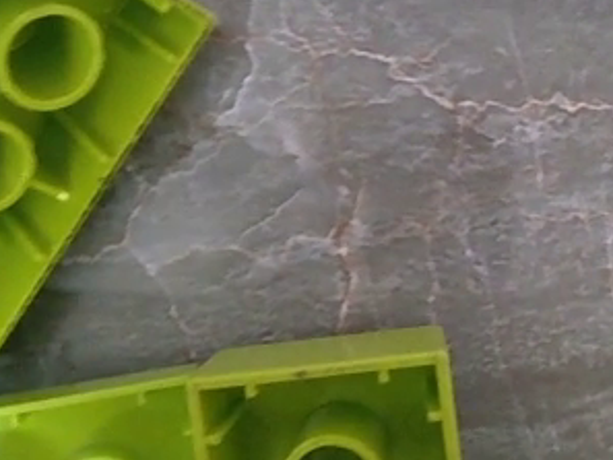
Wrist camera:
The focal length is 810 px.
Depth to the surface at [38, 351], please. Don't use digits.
twelve centimetres
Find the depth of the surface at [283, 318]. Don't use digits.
twelve centimetres
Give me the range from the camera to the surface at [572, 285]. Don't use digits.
eleven centimetres
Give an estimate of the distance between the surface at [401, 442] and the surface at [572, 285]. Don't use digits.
three centimetres
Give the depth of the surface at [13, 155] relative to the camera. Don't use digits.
ten centimetres
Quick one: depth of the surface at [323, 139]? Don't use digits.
twelve centimetres
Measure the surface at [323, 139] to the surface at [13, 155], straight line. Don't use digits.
four centimetres
